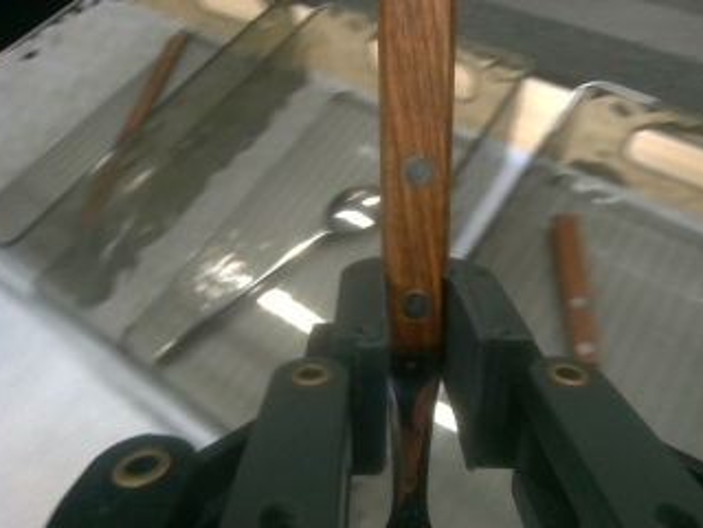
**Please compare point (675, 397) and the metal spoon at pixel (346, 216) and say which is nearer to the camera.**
Point (675, 397) is closer.

